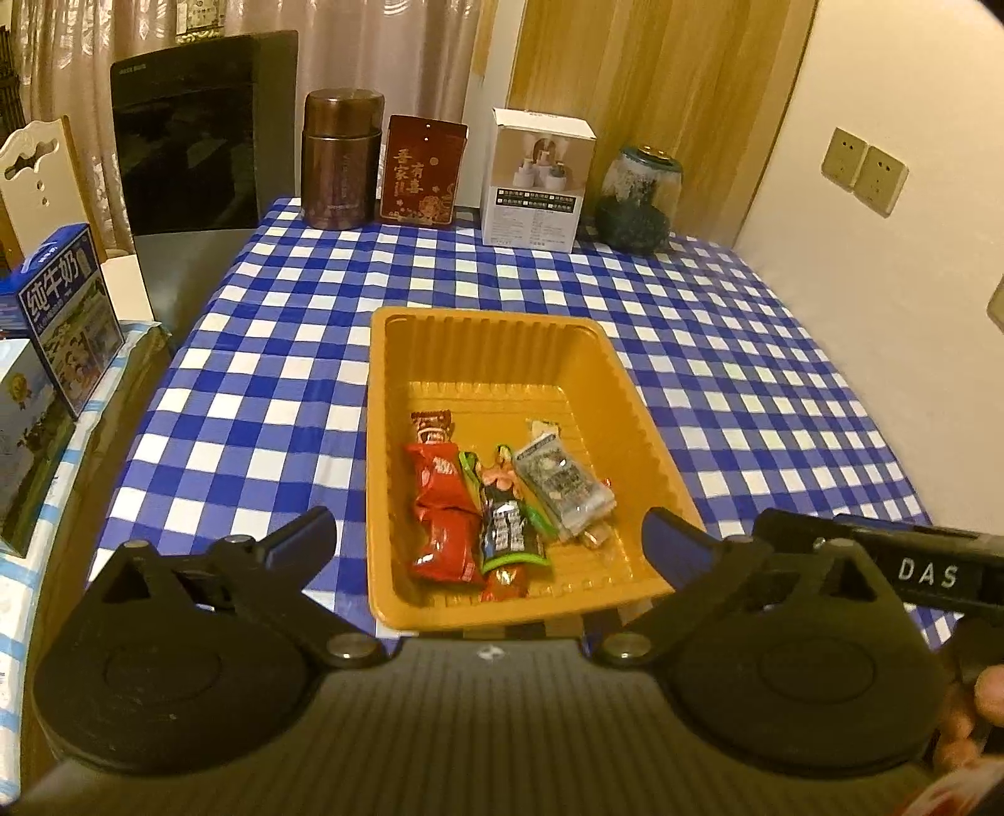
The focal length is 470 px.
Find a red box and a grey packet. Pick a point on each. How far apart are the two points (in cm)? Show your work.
Red box: at (424, 170), depth ≈ 58.8 cm
Grey packet: at (562, 481), depth ≈ 33.9 cm
Difference across the image ≈ 40.0 cm
Depth difference = 58.8 - 33.9 = 24.9 cm
Straight-line distance = √(difference across the image² + depth difference²) = √(40.0² + 24.9²) = 47.1 cm
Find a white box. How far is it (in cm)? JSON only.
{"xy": [537, 179], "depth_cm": 57.8}
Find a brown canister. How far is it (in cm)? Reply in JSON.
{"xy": [342, 157], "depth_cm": 54.7}
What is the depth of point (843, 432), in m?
0.475
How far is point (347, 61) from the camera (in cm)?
116.6
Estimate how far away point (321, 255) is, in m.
0.556
